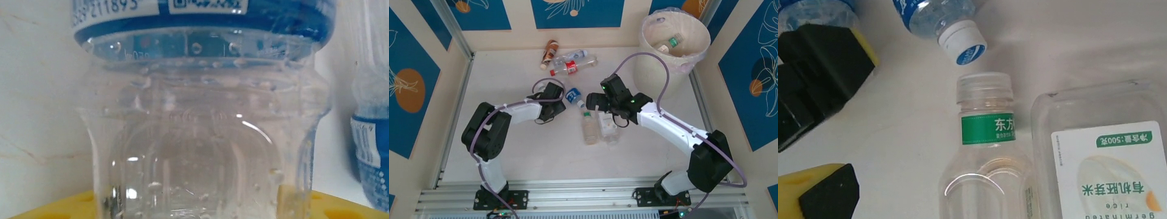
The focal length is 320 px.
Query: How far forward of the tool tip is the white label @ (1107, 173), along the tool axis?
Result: 6.4 centimetres
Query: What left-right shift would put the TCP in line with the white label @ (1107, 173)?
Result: 5.3 centimetres right
